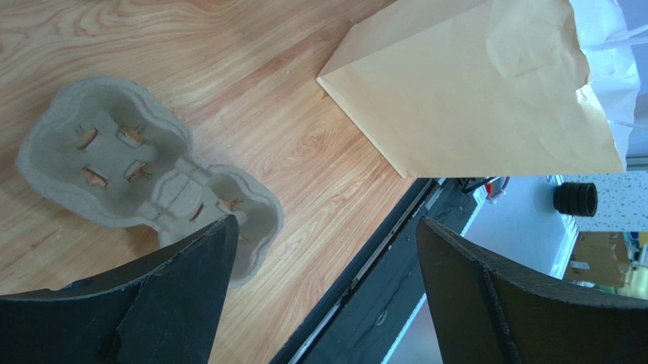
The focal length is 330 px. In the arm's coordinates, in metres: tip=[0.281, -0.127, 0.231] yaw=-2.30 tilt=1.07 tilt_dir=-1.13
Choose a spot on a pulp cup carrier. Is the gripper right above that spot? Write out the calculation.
Pulp cup carrier: at (144, 178)
Spot straight below the gripper: (199, 214)
Gap right in the image ≈ -0.051 m
Gap up in the image ≈ 0.033 m
Image right, in the arm's axes = (cos(yaw), sin(yaw)) = (cos(-2.30), sin(-2.30)) = (-0.666, -0.746)
Image up, in the arm's axes = (-sin(yaw), cos(yaw)) = (0.746, -0.666)
Move = gap right × image right + gap up × image up = -0.051 × (-0.666, -0.746) + 0.033 × (0.746, -0.666) = (0.059, 0.016) m
Target = tip + move = (0.281, -0.127) + (0.059, 0.016) = (0.340, -0.111) m
Length of the move = √(0.059² + 0.016²) = 0.061 m
Lined up (within 0.02 m)? 0.061 ≥ 0.02, so no
